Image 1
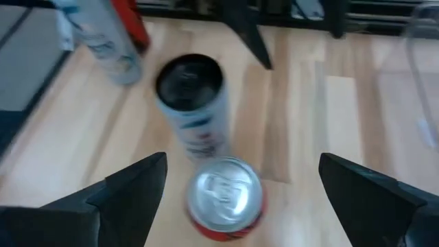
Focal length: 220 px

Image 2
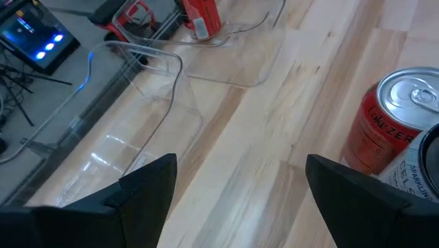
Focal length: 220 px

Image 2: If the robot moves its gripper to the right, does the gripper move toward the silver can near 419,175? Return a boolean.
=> true
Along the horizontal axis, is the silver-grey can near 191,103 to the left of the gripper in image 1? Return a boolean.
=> true
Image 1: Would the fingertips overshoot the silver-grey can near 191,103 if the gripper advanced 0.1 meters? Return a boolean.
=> true
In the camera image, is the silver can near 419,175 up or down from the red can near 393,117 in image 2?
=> down
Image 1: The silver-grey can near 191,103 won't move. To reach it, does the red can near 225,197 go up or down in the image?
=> up
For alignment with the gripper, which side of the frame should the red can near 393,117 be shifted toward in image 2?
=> left
